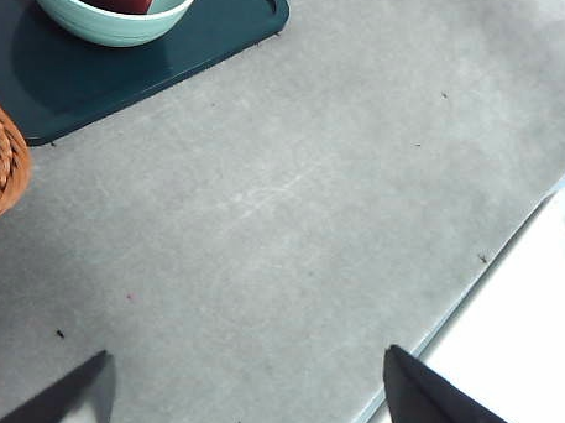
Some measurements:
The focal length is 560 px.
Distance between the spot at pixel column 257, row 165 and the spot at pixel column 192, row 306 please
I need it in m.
~0.119 m.

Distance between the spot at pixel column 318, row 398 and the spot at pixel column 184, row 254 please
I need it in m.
~0.123 m.

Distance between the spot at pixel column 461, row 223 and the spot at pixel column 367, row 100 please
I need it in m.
~0.127 m.

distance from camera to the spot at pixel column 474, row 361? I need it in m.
~0.407 m.

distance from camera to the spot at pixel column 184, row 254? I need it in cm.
~35.2 cm.

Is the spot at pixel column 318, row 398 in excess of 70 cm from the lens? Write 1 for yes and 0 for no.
0

